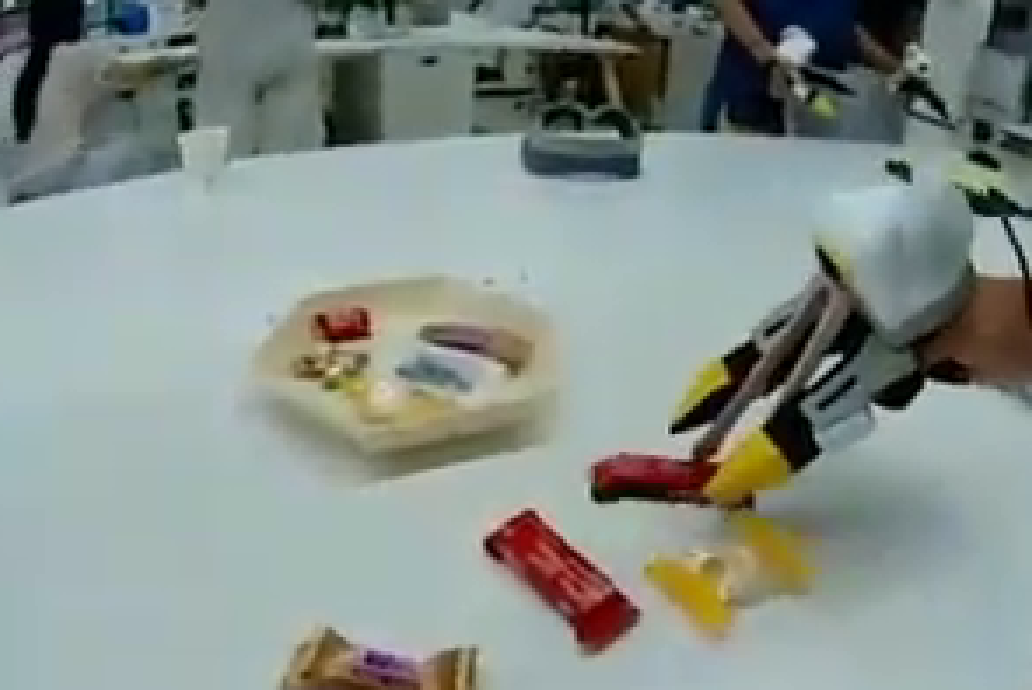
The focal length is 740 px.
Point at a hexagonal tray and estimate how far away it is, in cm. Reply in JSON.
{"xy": [404, 306], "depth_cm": 57.9}
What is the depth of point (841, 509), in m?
0.43
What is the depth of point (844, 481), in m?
0.45
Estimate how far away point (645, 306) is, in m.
0.64
